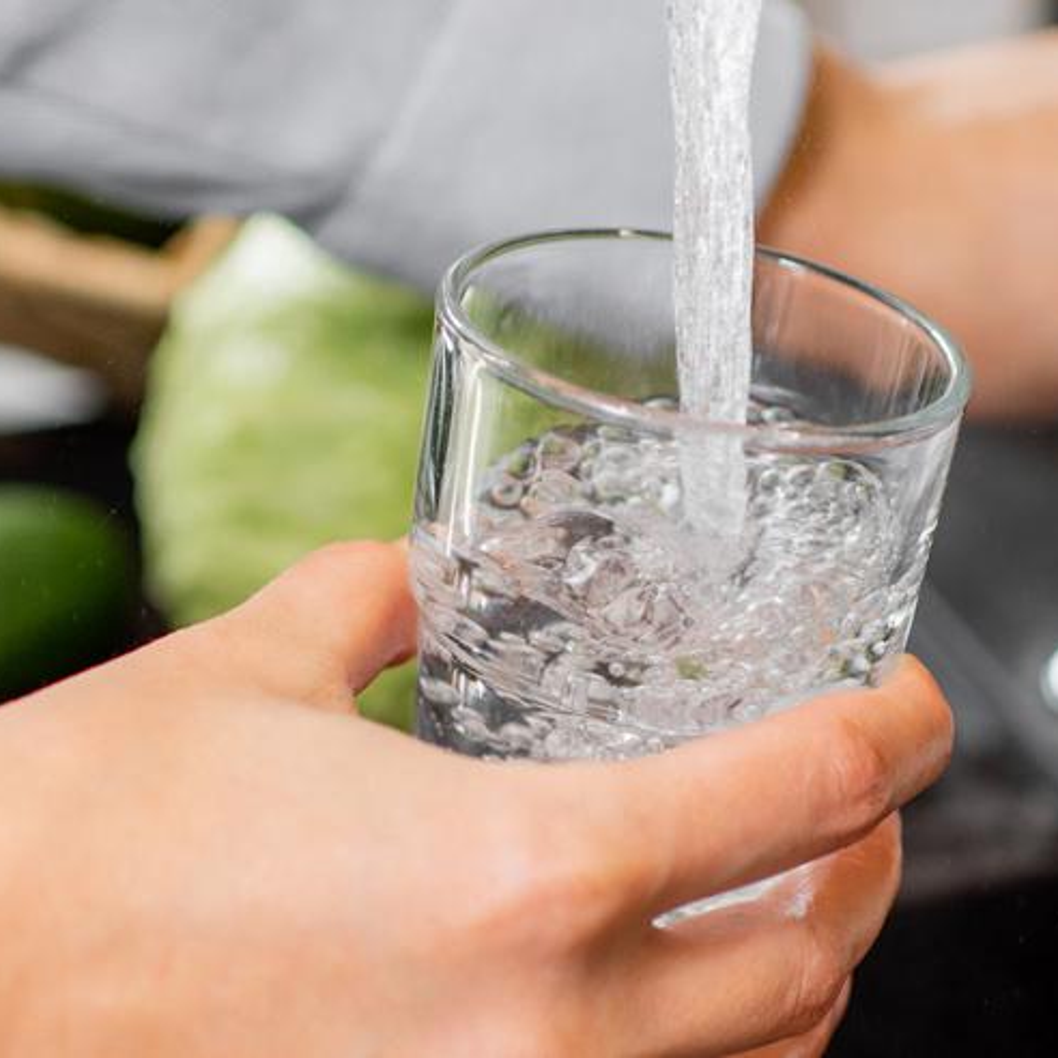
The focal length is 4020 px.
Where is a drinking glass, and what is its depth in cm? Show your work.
Location: (620, 519)
Endpoints: (422, 618), (960, 358)
Size in pixels = √((960 − 422)² + (618 − 358)²) = 598 px
Physical size ≈ 8.6 cm
Distance from the camera = focal length × physical size / size in pixels = 4020 × 8.6 / 598 = 57.8 cm
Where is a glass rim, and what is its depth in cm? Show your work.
Location: (687, 420)
Endpoints: (435, 308), (964, 403)
Size in pixels = √((964 − 435)² + (403 − 308)²) = 537 px
Physical size ≈ 7.6 cm
Distance from the camera = focal length × physical size / size in pixels = 4020 × 7.6 / 537 = 56.9 cm
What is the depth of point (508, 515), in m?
0.578
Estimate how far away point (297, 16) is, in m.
0.760
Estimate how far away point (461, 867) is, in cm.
53.4
